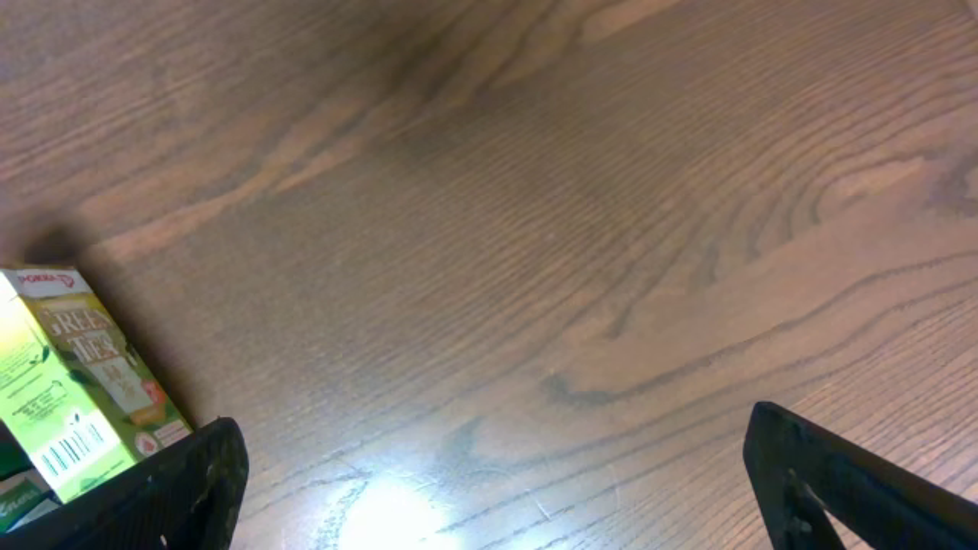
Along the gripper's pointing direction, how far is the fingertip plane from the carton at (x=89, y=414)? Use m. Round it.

0.11 meters

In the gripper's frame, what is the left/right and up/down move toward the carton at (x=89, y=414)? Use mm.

191 millimeters to the left; 89 millimeters down

